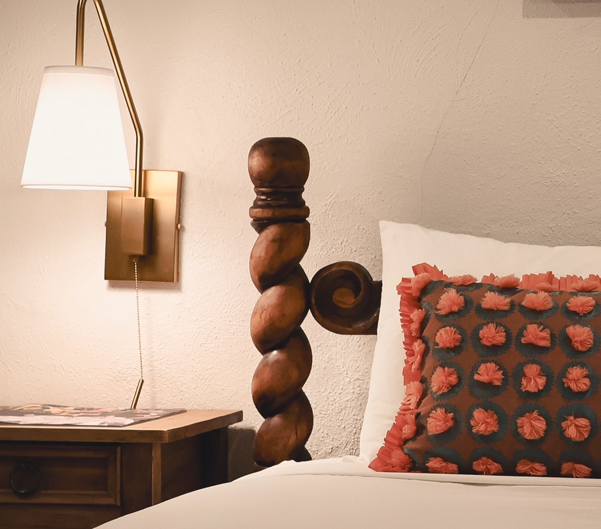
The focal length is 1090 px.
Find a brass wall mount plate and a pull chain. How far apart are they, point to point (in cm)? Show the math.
Brass wall mount plate: at (159, 236), depth ~ 164.7 cm
Pull chain: at (139, 336), depth ~ 166.3 cm
Difference in the image plane ~ 15.6 cm
Depth difference = 166.3 - 164.7 = 1.6 cm
Distance = sqrt(difference in the image plane**2 + depth difference**2) = sqrt(15.6**2 + 1.6**2) = 15.7 cm
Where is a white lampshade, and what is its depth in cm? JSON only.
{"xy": [77, 133], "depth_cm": 152.6}
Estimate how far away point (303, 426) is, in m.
1.473
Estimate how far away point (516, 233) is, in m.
1.589
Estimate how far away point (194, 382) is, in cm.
165.0
